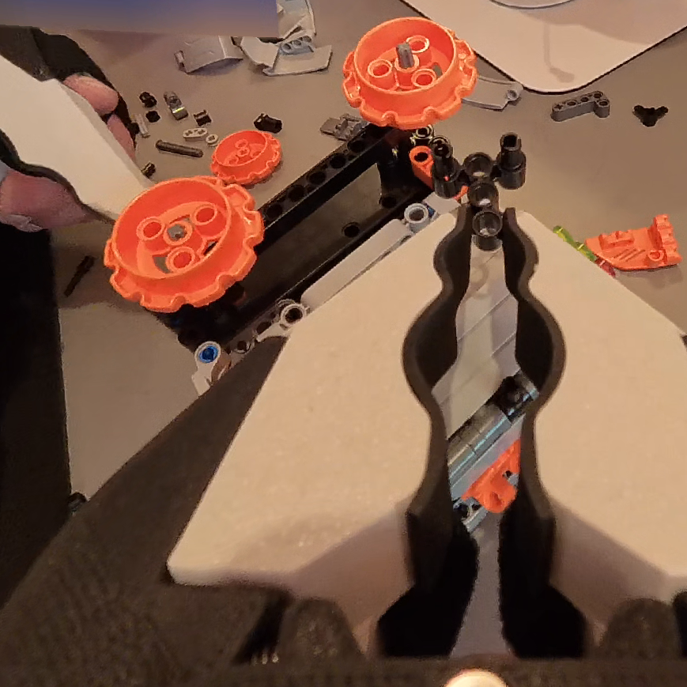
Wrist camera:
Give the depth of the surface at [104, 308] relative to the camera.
About 35 cm.

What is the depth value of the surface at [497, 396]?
About 16 cm.

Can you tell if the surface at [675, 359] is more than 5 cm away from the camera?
Yes.

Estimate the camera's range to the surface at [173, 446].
About 8 cm.

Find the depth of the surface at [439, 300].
About 10 cm.

